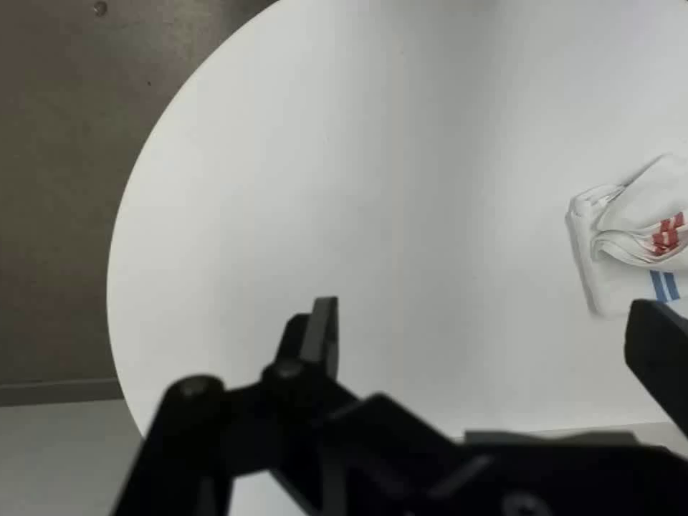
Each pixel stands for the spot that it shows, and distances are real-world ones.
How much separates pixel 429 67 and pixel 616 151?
0.823 feet

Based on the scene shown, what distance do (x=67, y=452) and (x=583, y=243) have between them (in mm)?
1459

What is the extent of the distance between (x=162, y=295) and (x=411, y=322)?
322 mm

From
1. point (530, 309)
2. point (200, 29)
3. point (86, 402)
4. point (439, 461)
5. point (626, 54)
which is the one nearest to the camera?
point (439, 461)

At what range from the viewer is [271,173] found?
63.8cm

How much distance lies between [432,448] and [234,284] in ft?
2.019

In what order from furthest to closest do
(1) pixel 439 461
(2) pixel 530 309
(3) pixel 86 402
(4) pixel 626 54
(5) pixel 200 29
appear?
(3) pixel 86 402 > (5) pixel 200 29 > (2) pixel 530 309 > (4) pixel 626 54 > (1) pixel 439 461

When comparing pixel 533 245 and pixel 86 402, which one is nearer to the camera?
pixel 533 245

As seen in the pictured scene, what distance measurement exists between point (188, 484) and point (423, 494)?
3.6 centimetres

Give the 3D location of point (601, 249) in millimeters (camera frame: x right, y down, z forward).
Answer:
(299, -10, 591)

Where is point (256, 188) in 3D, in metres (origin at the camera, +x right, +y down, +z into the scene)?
(-0.105, -0.084, 0.645)

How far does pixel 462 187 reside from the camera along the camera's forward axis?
2.092 feet

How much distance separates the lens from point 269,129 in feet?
2.046

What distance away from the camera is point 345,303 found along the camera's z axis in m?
0.686

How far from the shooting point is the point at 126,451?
1470 mm

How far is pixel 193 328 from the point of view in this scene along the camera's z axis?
70.0 centimetres

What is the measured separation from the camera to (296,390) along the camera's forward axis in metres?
0.109

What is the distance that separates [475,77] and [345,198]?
0.208 metres

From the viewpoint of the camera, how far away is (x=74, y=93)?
1462 millimetres

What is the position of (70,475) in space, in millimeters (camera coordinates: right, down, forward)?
(-695, 556, 1398)

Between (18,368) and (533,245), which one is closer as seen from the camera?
(533,245)

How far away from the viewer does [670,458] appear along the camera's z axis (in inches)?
3.55
